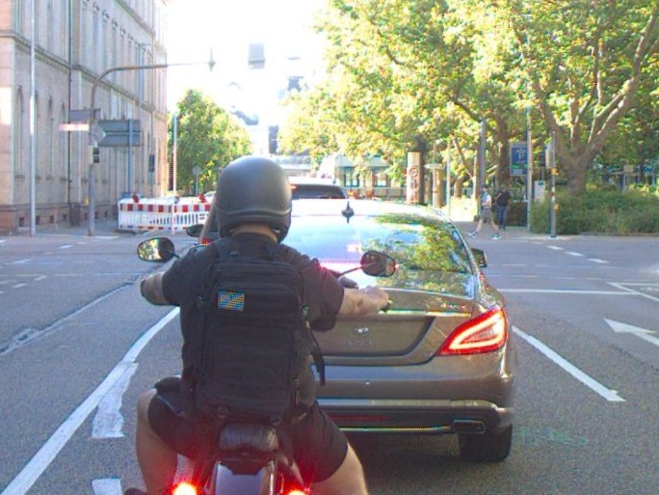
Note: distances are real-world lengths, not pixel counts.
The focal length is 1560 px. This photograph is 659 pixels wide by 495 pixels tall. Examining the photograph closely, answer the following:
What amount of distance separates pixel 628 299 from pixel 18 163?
102 feet

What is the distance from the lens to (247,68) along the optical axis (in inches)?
2031

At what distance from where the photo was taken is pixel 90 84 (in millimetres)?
63754

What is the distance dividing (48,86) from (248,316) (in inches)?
2021

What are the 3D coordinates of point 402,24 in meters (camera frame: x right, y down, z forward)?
(3.33, -9.71, 70.82)

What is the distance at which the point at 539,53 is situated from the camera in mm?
58525

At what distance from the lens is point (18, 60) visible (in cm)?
4906

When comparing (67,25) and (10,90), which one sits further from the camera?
(67,25)

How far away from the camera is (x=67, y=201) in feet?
196

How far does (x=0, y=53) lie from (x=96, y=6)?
17.7 meters

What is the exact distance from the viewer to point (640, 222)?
53.1 metres

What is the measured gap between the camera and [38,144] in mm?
53550

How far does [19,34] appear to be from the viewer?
50351 mm

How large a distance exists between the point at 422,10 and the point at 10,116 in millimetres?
27102

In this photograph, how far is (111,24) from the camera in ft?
233

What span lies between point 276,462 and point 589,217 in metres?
50.8

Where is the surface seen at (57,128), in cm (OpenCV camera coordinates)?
(-1002, -416, 5720)

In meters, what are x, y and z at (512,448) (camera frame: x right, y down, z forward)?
(1.02, 1.06, 8.73)

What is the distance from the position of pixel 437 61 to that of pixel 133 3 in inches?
709
